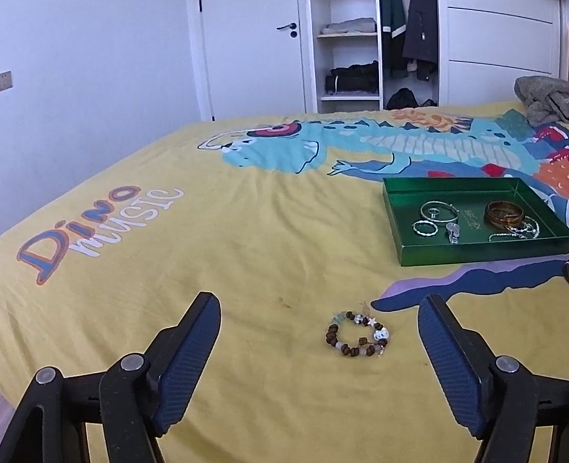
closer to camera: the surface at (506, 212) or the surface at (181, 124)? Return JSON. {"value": "surface at (506, 212)"}
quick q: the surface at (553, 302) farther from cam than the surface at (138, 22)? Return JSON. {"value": false}
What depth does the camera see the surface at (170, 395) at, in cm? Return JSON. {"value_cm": 6.9}
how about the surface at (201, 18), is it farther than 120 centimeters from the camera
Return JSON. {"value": true}
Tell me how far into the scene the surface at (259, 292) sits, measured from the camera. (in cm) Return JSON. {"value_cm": 41.2}
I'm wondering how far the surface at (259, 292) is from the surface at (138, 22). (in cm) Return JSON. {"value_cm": 223.1}
